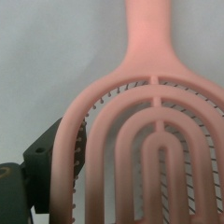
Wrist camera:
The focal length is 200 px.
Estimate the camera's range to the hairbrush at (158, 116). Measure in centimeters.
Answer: 6.7 centimeters.
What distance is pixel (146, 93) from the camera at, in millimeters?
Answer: 70 millimeters.
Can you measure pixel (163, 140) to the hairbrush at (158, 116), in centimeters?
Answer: 0.8 centimeters.
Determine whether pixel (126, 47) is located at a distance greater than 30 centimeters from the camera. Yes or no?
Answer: No.
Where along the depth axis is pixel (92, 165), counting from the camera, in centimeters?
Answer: 6.7 centimeters.
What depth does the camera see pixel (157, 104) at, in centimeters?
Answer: 6.9 centimeters.
